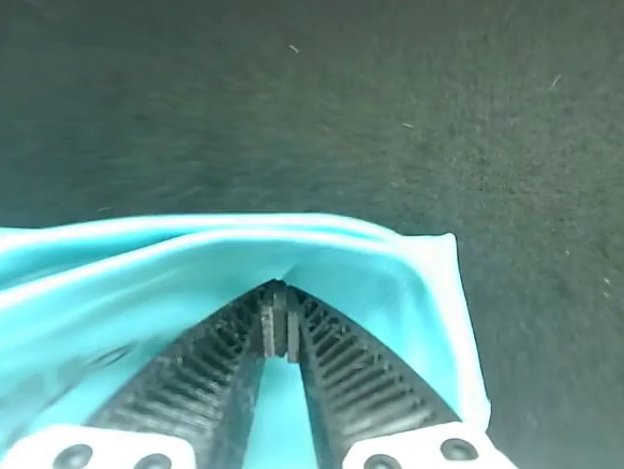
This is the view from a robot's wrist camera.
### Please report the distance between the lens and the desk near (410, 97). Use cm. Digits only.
16.2

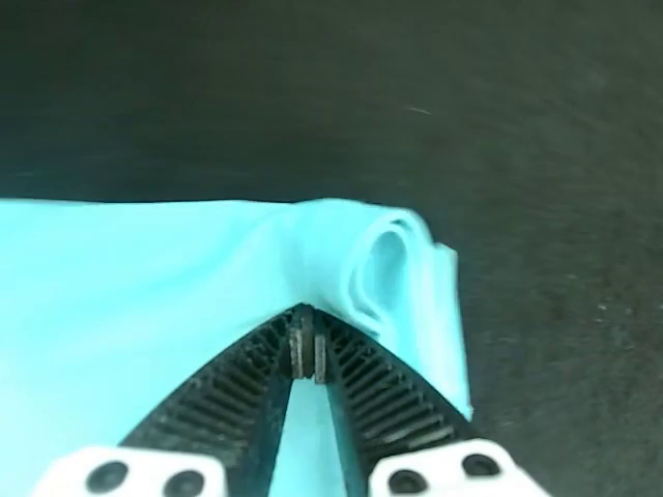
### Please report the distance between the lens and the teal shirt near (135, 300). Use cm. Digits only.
13.6

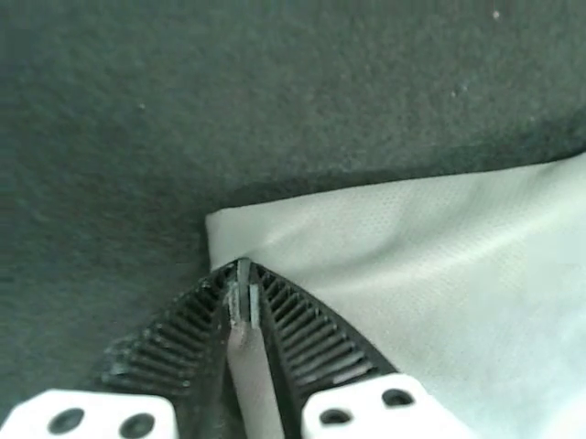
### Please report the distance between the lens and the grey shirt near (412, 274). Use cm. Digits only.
14.9

